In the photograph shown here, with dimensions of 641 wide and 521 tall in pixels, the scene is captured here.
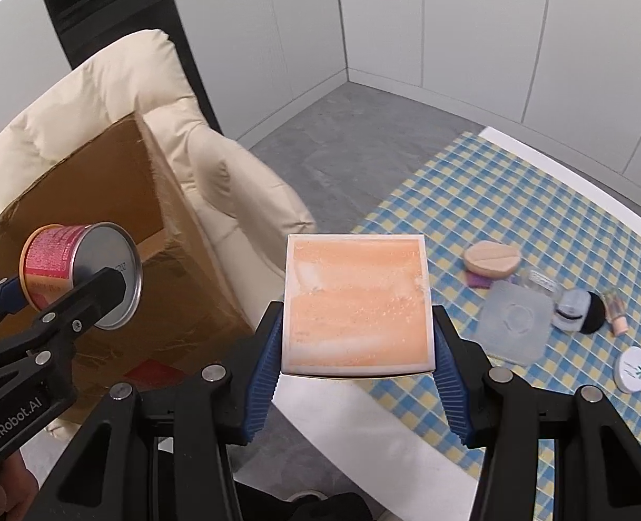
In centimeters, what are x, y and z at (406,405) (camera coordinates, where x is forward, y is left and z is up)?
(29.3, -8.1, -14.6)

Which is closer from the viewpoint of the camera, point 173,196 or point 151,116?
point 173,196

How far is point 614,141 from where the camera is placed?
2.424ft

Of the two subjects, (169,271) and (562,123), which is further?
(562,123)

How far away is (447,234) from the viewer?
387 millimetres

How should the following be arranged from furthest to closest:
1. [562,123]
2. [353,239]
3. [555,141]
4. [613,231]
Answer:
[555,141] > [562,123] > [613,231] > [353,239]

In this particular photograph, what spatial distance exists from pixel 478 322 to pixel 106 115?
0.699 m

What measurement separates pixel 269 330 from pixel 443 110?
4.726 feet

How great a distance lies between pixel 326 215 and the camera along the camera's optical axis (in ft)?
3.432

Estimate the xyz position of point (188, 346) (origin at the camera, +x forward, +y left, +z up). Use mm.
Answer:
(322, 143, -94)

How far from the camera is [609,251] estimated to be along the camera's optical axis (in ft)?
1.048

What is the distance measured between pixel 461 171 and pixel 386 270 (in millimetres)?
404

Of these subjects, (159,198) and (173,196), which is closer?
(159,198)

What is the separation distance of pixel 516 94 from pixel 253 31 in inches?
40.34

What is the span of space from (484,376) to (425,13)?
1.337m

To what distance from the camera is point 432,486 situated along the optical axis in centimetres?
24.3

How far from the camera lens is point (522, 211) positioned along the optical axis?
38.4cm

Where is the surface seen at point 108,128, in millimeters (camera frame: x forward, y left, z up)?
(348, 298, 169)

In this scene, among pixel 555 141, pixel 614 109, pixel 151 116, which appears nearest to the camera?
pixel 151 116

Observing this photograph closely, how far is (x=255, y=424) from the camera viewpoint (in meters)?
0.074

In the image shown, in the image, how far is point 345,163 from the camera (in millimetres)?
1157

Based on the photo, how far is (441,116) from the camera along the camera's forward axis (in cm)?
122.2

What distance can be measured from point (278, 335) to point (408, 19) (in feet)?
4.493
